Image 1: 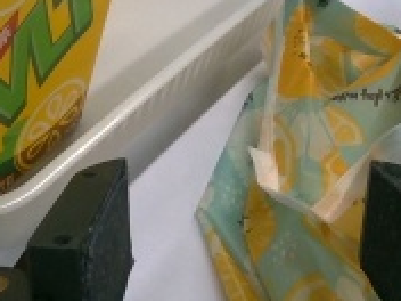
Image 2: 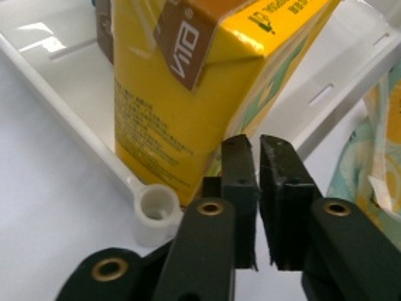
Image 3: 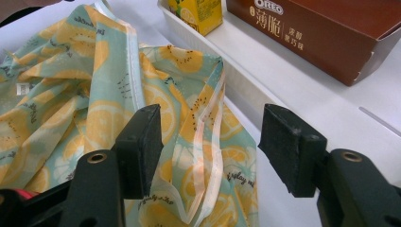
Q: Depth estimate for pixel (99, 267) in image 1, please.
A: 81 mm
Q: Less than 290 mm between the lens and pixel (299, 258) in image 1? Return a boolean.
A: true
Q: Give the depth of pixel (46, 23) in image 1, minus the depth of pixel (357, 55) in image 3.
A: -37 mm
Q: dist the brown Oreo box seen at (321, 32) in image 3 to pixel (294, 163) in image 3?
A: 156 mm
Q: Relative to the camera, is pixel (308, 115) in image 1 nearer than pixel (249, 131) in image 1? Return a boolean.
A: true
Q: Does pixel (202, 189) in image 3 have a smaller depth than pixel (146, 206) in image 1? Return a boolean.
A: true
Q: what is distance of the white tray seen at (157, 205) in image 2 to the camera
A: 120 mm
